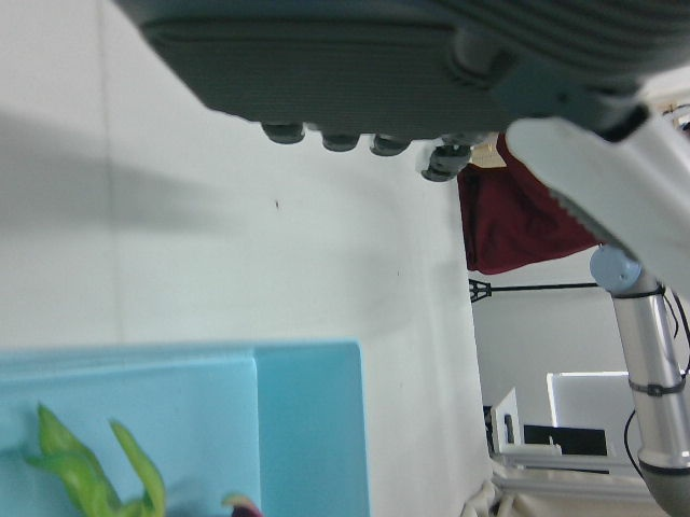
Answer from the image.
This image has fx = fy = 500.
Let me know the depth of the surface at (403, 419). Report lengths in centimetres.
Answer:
75.6 centimetres
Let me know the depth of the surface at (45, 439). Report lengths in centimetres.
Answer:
26.5 centimetres
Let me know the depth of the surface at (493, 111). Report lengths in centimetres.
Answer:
10.7 centimetres
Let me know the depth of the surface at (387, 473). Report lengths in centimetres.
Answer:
68.1 centimetres
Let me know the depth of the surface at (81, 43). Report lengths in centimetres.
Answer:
32.2 centimetres
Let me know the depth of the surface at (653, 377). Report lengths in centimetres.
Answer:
74.0 centimetres
